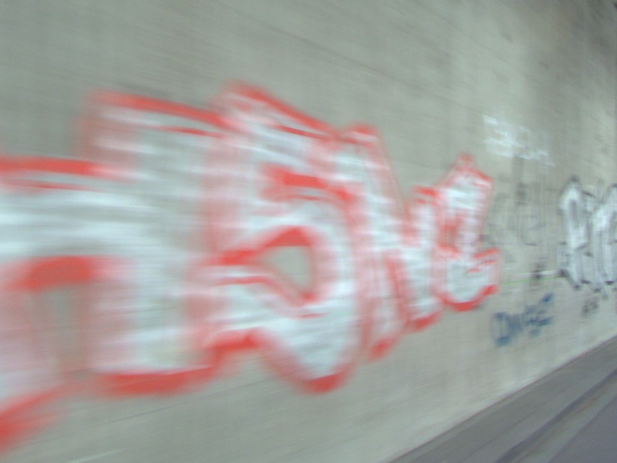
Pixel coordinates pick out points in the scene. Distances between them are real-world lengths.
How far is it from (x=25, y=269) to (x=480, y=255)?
11.1 feet

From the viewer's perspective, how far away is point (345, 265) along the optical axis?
2748mm

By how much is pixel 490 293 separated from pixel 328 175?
2230 millimetres

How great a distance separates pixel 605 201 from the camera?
6702mm

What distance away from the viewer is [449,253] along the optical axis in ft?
11.9

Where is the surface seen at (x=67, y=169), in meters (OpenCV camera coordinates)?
(-0.83, -0.21, 1.62)

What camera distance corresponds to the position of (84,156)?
65.0 inches

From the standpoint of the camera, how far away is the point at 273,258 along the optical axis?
7.62ft

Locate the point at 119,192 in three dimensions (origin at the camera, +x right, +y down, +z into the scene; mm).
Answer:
(-705, -138, 1764)

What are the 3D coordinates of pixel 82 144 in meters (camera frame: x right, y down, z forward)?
(-0.78, -0.29, 1.64)

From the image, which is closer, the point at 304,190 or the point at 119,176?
the point at 119,176

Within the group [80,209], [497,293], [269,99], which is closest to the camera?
[80,209]

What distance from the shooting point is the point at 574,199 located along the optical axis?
575cm

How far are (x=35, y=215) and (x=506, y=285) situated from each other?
12.8 feet

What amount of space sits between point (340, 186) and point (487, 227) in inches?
75.2

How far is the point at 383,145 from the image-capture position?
301cm

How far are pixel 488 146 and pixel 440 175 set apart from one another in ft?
2.71

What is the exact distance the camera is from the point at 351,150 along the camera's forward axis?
2767mm

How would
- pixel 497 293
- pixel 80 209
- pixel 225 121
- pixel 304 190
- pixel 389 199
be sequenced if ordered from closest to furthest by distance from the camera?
pixel 80 209 → pixel 225 121 → pixel 304 190 → pixel 389 199 → pixel 497 293

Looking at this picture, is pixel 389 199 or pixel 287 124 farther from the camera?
pixel 389 199

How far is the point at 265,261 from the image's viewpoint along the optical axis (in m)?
2.26

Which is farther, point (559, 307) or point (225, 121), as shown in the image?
point (559, 307)

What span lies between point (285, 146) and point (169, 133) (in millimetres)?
648
